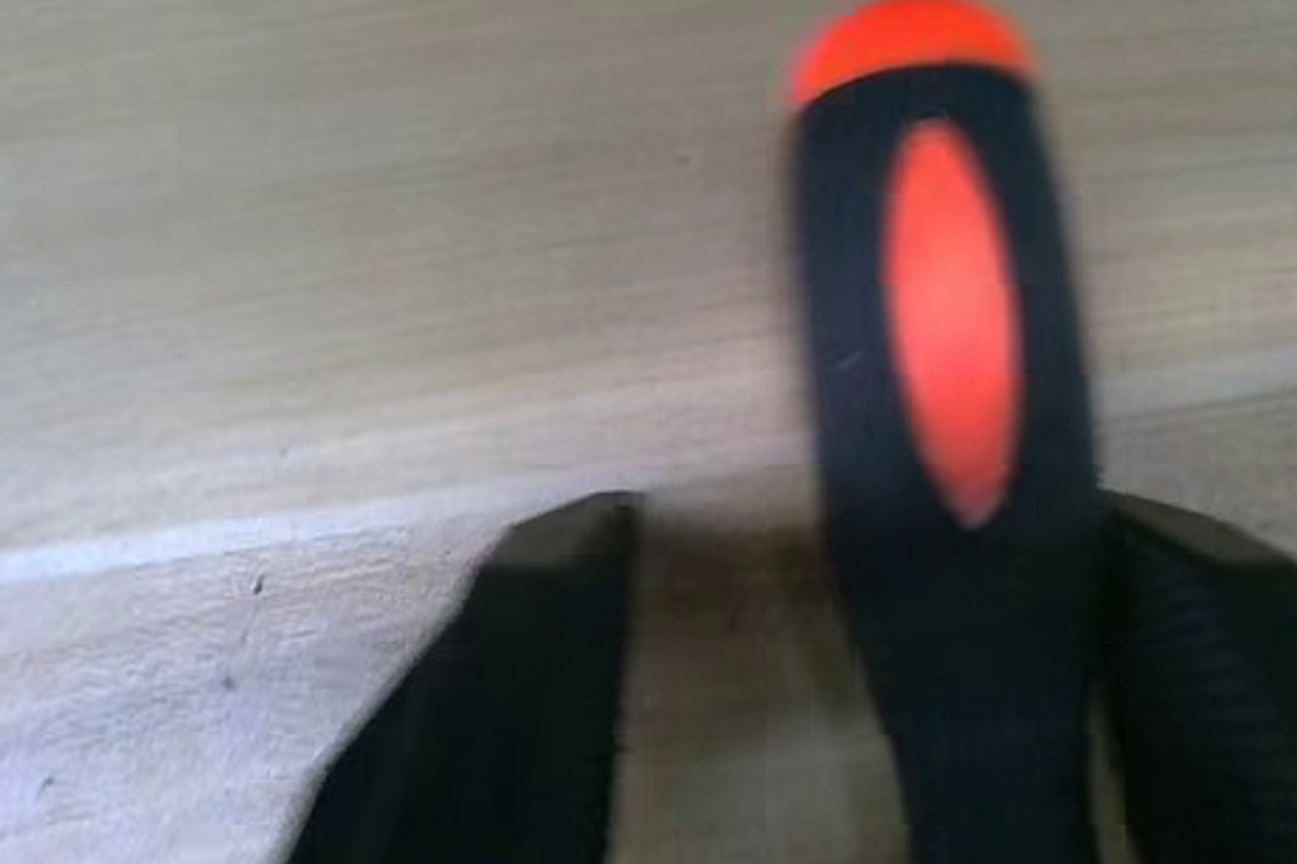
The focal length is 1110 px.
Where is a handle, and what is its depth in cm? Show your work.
Pixel: (952, 589)
Endpoints: (825, 544), (1101, 513)
Apparent size = √((1101 - 825)² + (544 - 513)²) = 278 px
Real size ≈ 2.3 cm
Distance = focal length × real size / apparent size = 1110 × 2.3 / 278 = 9.2 cm
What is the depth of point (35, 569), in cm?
10.7
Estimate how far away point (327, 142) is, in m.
0.116
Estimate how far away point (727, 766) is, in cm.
10.3
